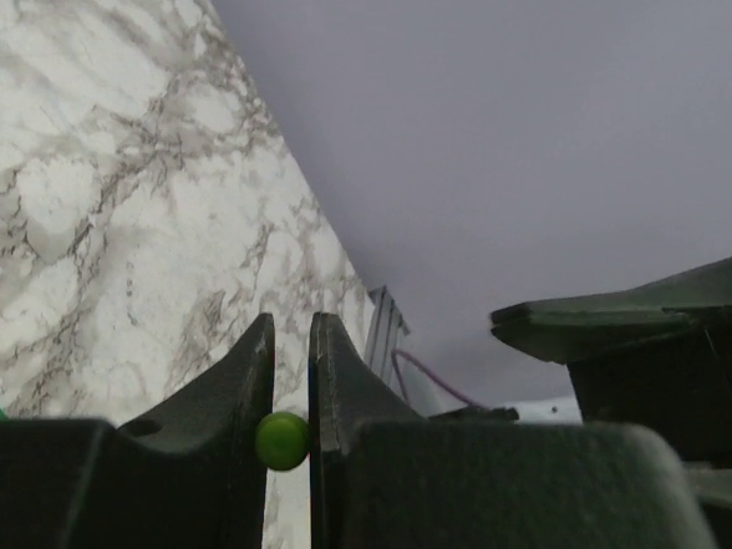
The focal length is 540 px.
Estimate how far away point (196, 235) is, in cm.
42.4
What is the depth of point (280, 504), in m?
0.40
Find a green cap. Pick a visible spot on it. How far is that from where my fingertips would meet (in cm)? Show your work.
Where the fingertips would meet: pixel (294, 324), depth ≈ 14.9 cm
Green cap: pixel (281, 442), depth ≈ 9.7 cm
Ahead = object depth - fingertip depth = 9.7 - 14.9 = -5.2 cm
Right of the fingertips ≈ 0.0 cm
Down from the fingertips ≈ 1.5 cm
Total distance = sqrt(ahead^2 + right^2 + down^2) = sqrt((-5.2)^2 + 0.0^2 + 1.5^2) = 5.4 cm
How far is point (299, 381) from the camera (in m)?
0.49
